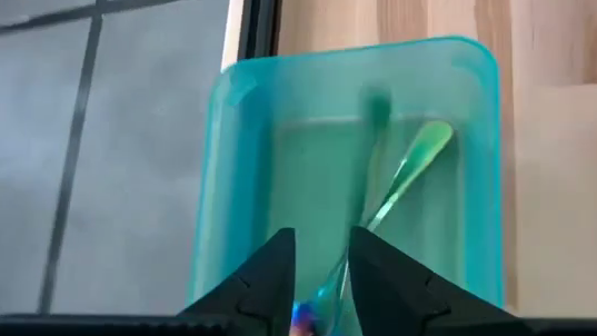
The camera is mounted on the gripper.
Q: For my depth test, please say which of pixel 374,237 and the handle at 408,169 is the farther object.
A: handle at 408,169
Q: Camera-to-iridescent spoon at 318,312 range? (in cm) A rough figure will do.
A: 19
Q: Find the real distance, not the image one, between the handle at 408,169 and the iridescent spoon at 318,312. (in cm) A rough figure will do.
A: 9
